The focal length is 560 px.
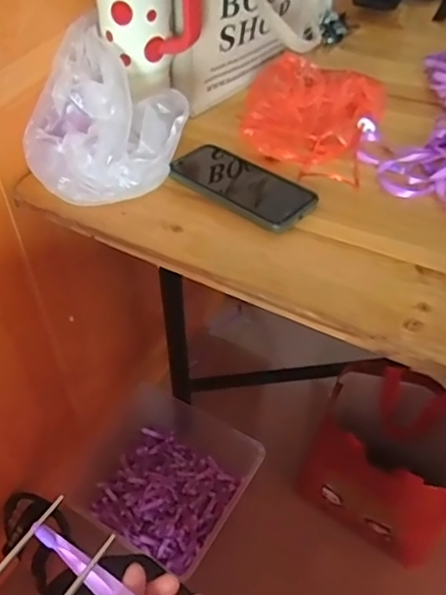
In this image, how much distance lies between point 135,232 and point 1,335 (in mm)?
296

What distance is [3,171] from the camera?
655 millimetres

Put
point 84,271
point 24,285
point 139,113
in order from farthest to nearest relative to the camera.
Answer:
point 84,271, point 24,285, point 139,113

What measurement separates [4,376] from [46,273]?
0.169 m

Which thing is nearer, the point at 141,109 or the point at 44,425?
the point at 141,109

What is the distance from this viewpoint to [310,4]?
82.2cm

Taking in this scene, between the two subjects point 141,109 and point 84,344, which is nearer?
point 141,109

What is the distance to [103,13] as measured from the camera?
65.6 centimetres

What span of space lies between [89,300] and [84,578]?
62.6 centimetres

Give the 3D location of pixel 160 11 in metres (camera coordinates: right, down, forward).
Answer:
(-0.074, -0.325, 0.658)

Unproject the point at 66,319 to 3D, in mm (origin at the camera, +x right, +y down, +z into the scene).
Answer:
(-258, 37, 904)

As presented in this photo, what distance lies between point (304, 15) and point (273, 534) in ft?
3.085

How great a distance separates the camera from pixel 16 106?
0.666 m

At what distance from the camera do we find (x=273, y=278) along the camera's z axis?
1.857ft

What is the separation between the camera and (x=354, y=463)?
95.7 cm

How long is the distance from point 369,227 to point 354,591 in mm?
851

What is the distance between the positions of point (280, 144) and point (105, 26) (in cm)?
24.7

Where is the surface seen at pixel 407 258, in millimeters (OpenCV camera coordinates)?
(176, -36, 585)

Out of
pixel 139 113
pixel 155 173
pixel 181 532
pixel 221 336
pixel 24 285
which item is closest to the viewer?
pixel 155 173

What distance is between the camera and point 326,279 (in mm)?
567

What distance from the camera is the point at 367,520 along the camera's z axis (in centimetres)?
104.5

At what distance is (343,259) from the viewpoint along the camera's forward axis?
0.585 meters

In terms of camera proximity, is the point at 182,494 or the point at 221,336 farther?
the point at 221,336
